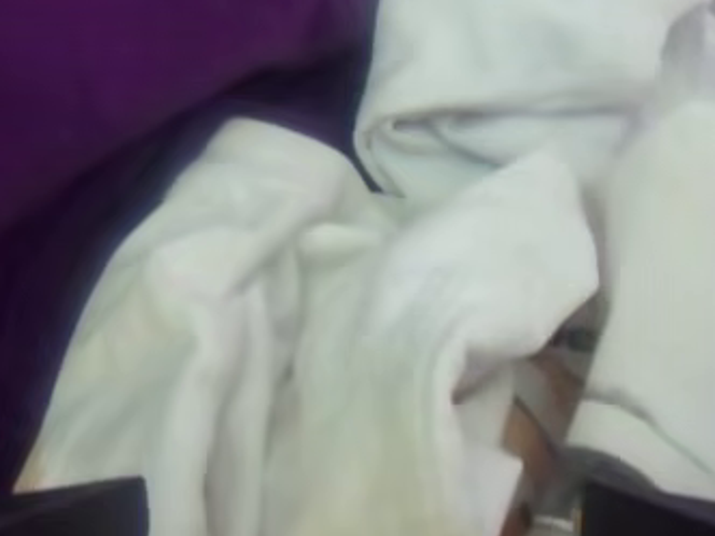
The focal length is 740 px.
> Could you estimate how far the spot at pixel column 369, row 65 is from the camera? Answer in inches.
11.0 inches
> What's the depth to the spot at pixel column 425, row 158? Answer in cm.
27.6 centimeters
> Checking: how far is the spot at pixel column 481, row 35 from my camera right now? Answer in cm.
26.8 centimeters
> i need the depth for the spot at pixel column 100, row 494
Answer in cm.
9.1 centimeters
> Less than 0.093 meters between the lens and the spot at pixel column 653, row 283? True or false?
False
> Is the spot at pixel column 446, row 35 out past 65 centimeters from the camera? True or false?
False
